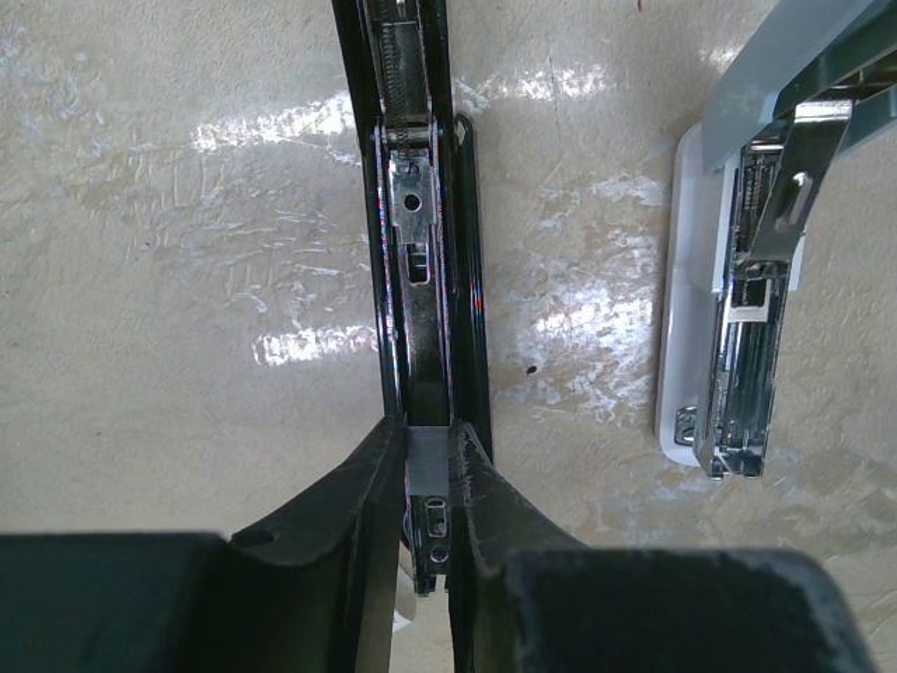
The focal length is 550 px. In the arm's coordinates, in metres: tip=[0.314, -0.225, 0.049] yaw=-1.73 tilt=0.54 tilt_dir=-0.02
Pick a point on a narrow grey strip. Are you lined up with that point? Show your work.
Narrow grey strip: at (425, 463)
Going straight down, the gripper lands at: (428, 426)
Gap right in the picture ≈ -0.001 m
Gap up in the picture ≈ -0.012 m
Picture right, in the arm's axes = (cos(yaw), sin(yaw)) = (cos(-1.73), sin(-1.73)) = (-0.159, -0.987)
Picture up, in the arm's axes = (-sin(yaw), cos(yaw)) = (0.987, -0.159)
Move = gap right * picture right + gap up * picture up = -0.001 * (-0.159, -0.987) + (-0.012) * (0.987, -0.159) = (-0.012, 0.003) m
New position = tip + move = (0.314, -0.225) + (-0.012, 0.003) = (0.302, -0.222) m
Distance to move = sqrt((-0.012)^2 + 0.003^2) = 0.012 m
Lined up (within 0.02 m)? 0.012 < 0.02, so yes
